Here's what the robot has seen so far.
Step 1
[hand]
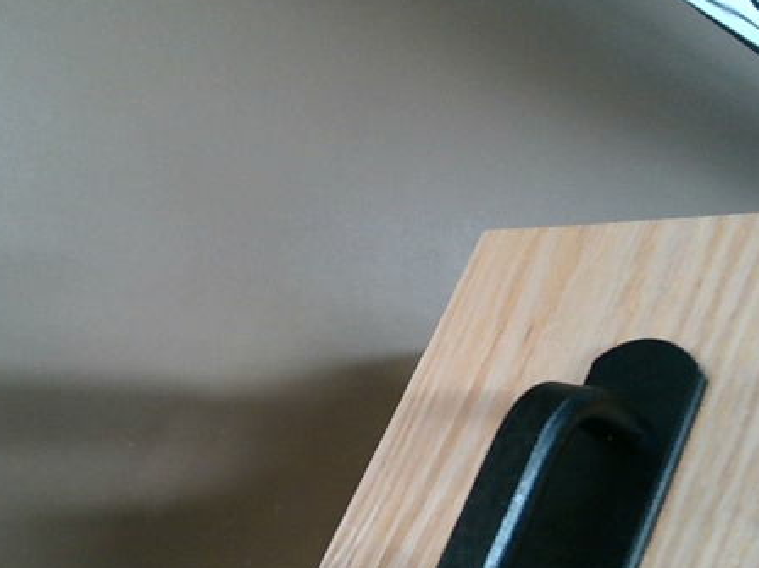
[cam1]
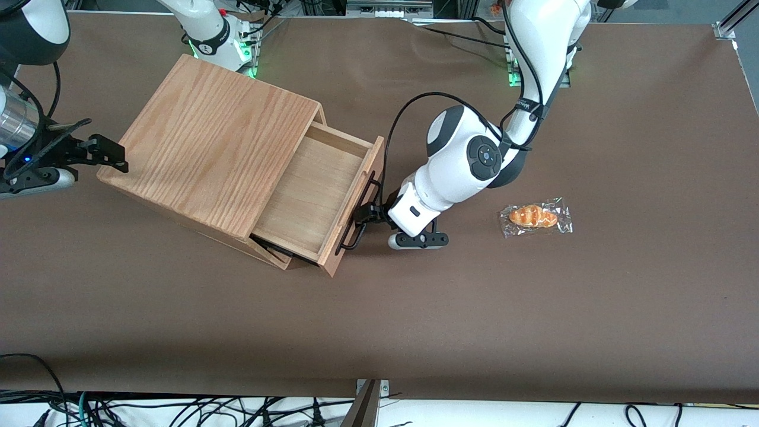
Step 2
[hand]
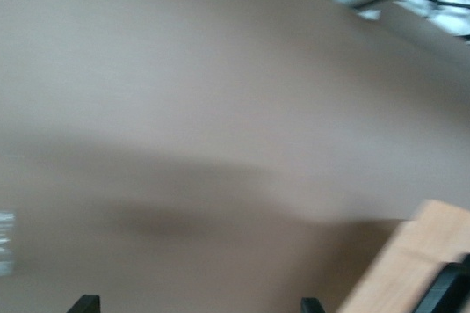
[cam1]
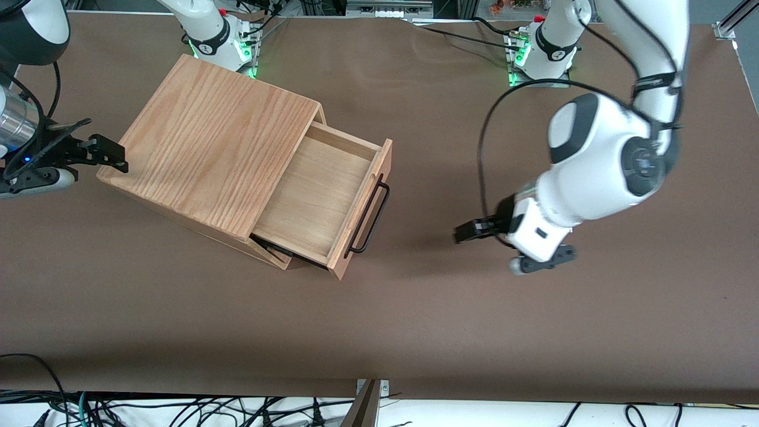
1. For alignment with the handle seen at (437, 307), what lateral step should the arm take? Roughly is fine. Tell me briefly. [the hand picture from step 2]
23 centimeters to the right, approximately.
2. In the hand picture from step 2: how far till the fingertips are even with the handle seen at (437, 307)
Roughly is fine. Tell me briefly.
16 centimeters in the pointing direction.
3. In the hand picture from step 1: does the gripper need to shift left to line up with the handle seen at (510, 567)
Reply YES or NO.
NO.
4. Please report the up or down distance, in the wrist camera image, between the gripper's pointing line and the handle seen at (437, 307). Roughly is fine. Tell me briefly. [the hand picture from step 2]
Roughly 11 centimeters down.
